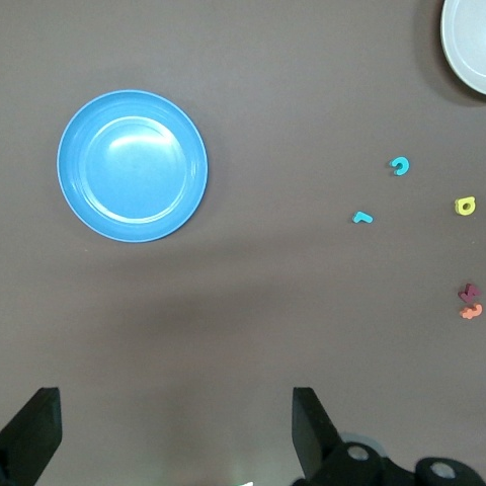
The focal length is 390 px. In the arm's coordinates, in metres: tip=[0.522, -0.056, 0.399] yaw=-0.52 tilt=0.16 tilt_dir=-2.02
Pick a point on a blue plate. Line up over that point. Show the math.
Blue plate: at (133, 166)
Going straight down, the gripper lands at: (191, 221)
Error right in the picture ≈ -0.078 m
Error up in the picture ≈ 0.078 m
Picture right, in the arm's axes = (cos(yaw), sin(yaw)) = (cos(-0.52), sin(-0.52)) = (0.868, -0.497)
Picture up, in the arm's axes = (-sin(yaw), cos(yaw)) = (0.497, 0.868)
Move = error right · picture right + error up · picture up = -0.078 · (0.868, -0.497) + 0.078 · (0.497, 0.868) = (-0.029, 0.106) m
Goal = tip + move = (0.522, -0.056) + (-0.029, 0.106) = (0.493, 0.050) m
Length of the move = √((-0.029)² + 0.106²) = 0.110 m
Lined up to begin with (within 0.02 m)? 0.110 ≥ 0.02, so no
